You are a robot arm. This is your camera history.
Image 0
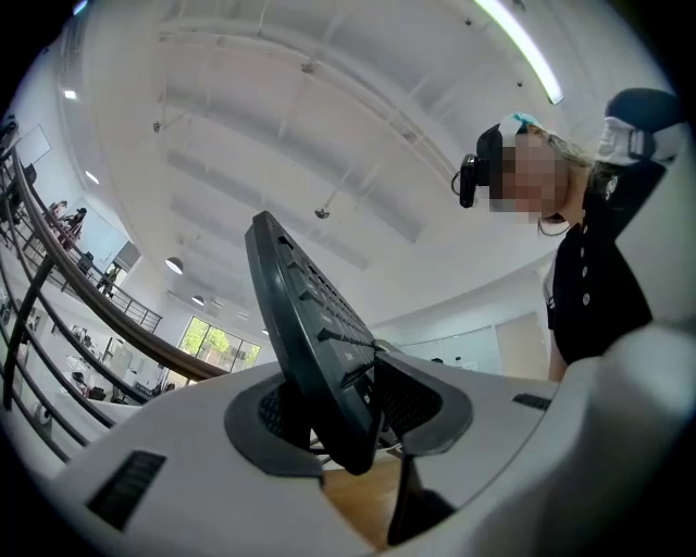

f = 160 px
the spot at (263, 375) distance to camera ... 0.08 meters
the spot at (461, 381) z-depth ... 0.06 meters
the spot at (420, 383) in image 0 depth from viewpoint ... 0.07 meters
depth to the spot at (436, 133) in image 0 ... 1.39 meters
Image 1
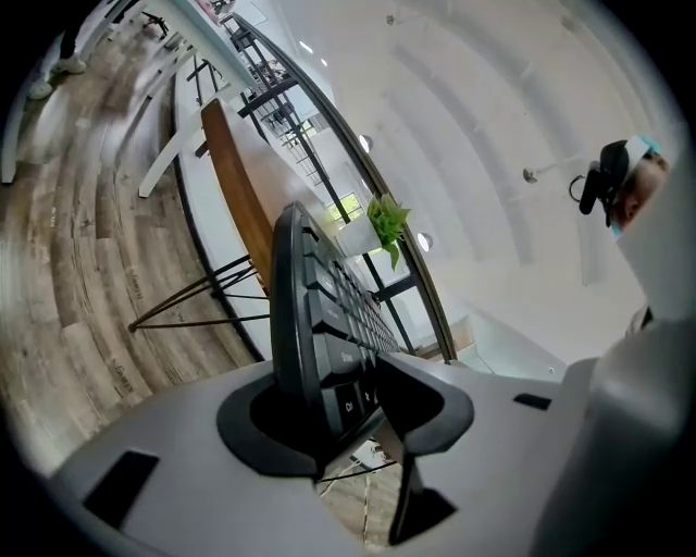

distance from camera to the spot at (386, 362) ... 0.09 meters
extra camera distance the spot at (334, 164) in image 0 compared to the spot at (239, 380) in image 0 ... 1.96 meters
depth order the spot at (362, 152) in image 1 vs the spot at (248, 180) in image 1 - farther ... the spot at (362, 152) in image 1
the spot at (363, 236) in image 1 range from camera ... 0.39 meters
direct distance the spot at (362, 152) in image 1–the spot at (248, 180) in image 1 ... 0.79 meters
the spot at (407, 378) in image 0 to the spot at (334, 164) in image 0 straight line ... 2.53 meters
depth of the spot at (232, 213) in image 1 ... 0.10 meters
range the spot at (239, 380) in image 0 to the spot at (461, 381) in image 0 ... 0.11 meters
